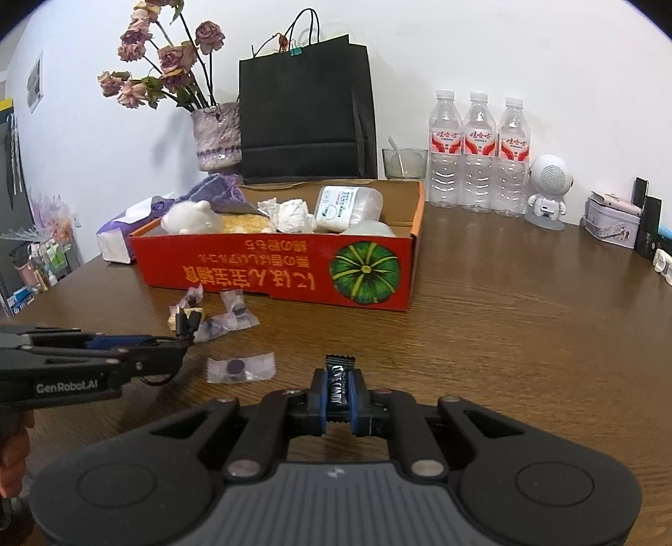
> is the black candy at column 339, row 378 further away than 7 cm from cam
Write 1 for yes and 0 for no.
1
> Please compare the point at column 131, row 240 and the point at column 268, row 237 and say which is nearer to the camera. Use a full sentence.
Between the point at column 131, row 240 and the point at column 268, row 237, the one more in the foreground is the point at column 268, row 237.
> How far is the point at column 471, row 364 from me, looking through this camera? Use a full sentence.
The distance between the lens and the point at column 471, row 364 is 21 cm.
> Which one is more distant from the lens: the point at column 211, row 430 or the point at column 371, row 208? Use a full sentence.
Comparing the point at column 211, row 430 with the point at column 371, row 208, the object at greater depth is the point at column 371, row 208.
> From this vantage point, how far off is the point at column 99, row 182? Use a full sentence.
The distance between the lens and the point at column 99, row 182 is 98 cm.
